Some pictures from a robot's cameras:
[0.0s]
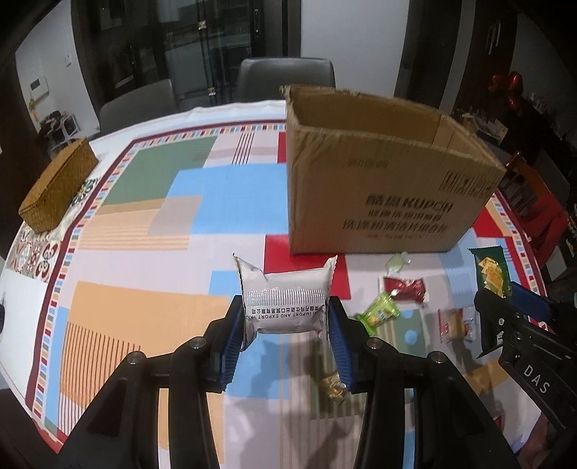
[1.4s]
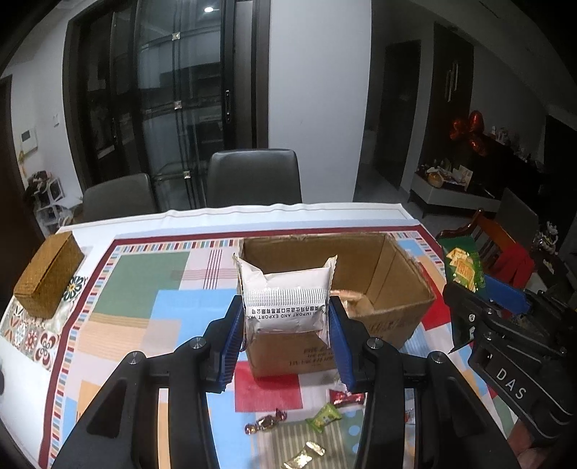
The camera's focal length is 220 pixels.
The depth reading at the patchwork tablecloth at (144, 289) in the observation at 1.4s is 40.8 centimeters.
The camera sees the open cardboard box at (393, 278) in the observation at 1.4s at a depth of 32.0 centimeters.
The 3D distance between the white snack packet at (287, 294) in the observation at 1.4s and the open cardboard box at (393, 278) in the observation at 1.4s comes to 27.7 centimeters.
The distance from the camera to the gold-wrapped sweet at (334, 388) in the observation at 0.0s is 17.2 centimeters.
